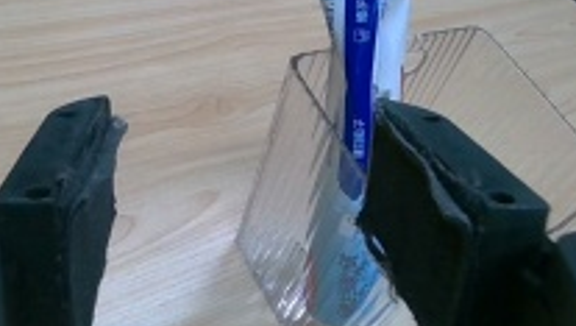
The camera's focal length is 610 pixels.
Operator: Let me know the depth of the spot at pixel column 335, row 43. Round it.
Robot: 0.21 m
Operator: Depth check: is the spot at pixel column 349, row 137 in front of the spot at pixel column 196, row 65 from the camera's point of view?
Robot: yes
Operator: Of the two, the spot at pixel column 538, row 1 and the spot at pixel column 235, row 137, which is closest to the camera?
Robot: the spot at pixel column 235, row 137
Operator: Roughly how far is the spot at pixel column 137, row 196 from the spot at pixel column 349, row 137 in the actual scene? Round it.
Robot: 0.14 m
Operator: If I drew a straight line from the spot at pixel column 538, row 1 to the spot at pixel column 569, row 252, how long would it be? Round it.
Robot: 0.58 m
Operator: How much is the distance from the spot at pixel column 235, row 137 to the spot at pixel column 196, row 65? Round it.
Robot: 0.07 m
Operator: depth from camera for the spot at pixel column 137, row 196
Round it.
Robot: 0.31 m
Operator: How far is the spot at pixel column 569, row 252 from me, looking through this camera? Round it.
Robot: 0.07 m
